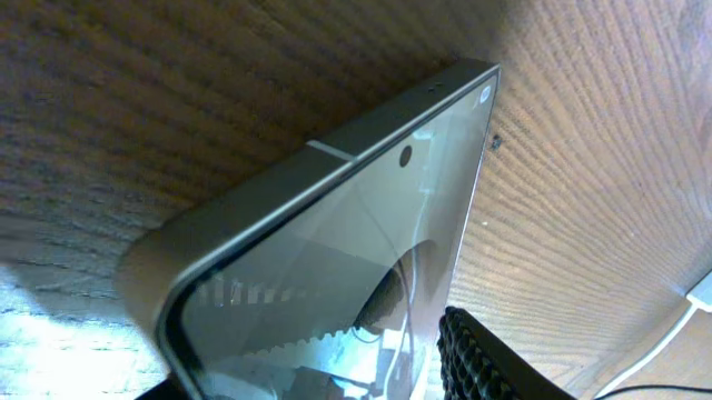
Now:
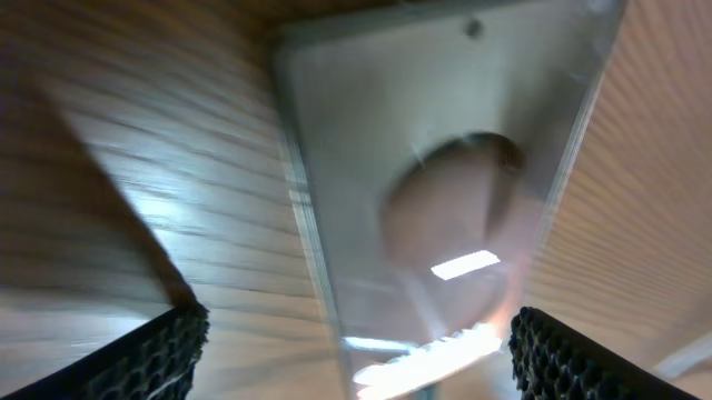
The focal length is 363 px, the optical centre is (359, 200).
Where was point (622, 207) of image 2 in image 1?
[551, 265]
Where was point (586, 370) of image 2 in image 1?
on the gripper
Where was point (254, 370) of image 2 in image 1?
out of view
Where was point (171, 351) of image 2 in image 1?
on the gripper
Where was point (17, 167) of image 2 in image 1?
out of view
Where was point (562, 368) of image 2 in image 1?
on the gripper
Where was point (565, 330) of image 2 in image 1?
on the gripper
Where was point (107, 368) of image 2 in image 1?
on the gripper
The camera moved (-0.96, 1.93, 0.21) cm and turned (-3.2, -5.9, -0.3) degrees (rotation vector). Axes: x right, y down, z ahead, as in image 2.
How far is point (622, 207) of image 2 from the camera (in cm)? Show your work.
In image 1: (551, 265)
Lens distortion: small
Corrected for the turn = (551, 265) rotated by (3.2, 5.9, 0.3) degrees = (599, 249)
Shift in y = 249 - 207 = 42 px
Pixels from centre = 249 - 200 = 49 px
Depth = (focal length * move down - pixels from centre * move ahead) / shift = (363 * 1.93 - 49 * 0.21) / 42 = (700.59 - 10.29) / 42 = 690.3 / 42 = 16.4 cm
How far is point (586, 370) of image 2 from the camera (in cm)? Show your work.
In image 1: it moves with the camera, so can't triangulate
Estimated depth ~ 6.7 cm
